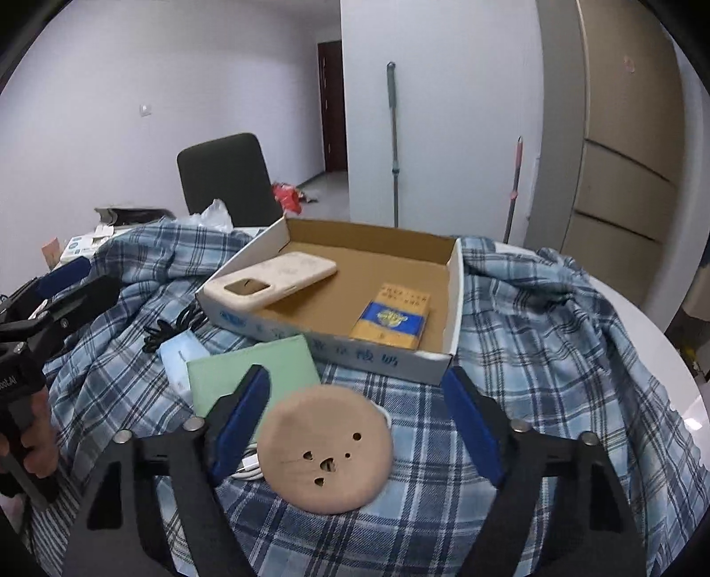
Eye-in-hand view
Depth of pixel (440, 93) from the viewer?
0.934 metres

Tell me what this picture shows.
A gripper faces a table covered with a blue plaid cloth, on which sit an open cardboard box, a green block-like object, a round tan object and other small items, with a dark chair and white walls behind.

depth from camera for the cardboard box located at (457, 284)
0.249 metres

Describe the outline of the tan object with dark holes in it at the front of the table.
It is roundish and fairly flat.

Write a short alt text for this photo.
Gripper view of a cluttered table with a plaid cloth

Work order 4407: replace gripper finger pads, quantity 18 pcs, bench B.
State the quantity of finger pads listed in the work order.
18 pcs

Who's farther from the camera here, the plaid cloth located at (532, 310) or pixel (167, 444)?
the plaid cloth located at (532, 310)

